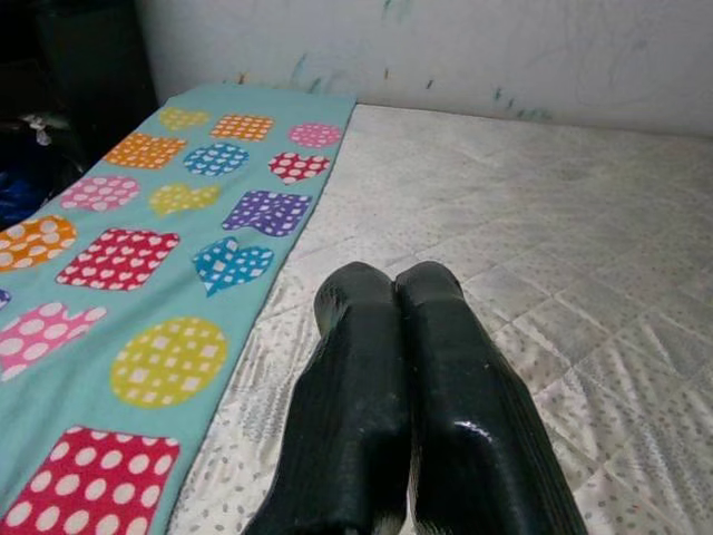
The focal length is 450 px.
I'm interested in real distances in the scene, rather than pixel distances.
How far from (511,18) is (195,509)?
1.256 m

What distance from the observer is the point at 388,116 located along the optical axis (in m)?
1.243

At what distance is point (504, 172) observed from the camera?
102.1 cm

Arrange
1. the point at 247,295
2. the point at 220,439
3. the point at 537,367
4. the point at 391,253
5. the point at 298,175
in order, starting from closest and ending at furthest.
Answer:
the point at 220,439 < the point at 537,367 < the point at 247,295 < the point at 391,253 < the point at 298,175

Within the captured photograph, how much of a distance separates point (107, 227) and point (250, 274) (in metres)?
0.289

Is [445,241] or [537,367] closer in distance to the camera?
[537,367]

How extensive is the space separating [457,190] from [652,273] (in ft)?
1.264

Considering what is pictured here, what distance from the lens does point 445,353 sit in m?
0.069

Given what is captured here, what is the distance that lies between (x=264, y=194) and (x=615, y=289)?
0.648m

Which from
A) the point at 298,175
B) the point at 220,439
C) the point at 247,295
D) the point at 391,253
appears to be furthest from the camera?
the point at 298,175

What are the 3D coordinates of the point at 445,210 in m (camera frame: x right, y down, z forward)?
(0.171, -0.107, 0.884)

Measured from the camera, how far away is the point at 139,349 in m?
0.583

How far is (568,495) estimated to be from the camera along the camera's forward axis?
63 millimetres

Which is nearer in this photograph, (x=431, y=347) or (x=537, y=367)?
(x=431, y=347)

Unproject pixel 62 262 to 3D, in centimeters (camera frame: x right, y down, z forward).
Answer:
(-46.4, -0.4, 70.5)

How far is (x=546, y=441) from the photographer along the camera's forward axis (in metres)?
0.067

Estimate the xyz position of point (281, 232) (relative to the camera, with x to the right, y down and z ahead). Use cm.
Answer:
(-13.5, -5.7, 79.8)

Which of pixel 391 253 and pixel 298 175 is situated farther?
pixel 298 175

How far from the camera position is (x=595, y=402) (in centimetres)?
55.4

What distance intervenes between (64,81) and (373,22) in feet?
2.534

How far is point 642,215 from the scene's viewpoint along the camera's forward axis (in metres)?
0.904

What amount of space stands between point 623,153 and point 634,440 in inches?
33.71

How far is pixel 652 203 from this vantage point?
945 mm
